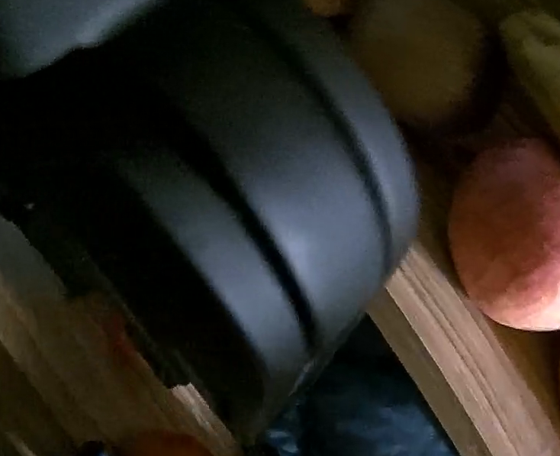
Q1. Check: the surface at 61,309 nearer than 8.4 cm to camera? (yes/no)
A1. No.

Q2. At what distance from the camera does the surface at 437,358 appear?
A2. Approx. 15.1 cm.

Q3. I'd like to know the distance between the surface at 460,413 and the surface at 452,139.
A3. Approx. 7.9 cm.

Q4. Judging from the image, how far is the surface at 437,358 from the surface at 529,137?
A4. Approx. 6.8 cm.

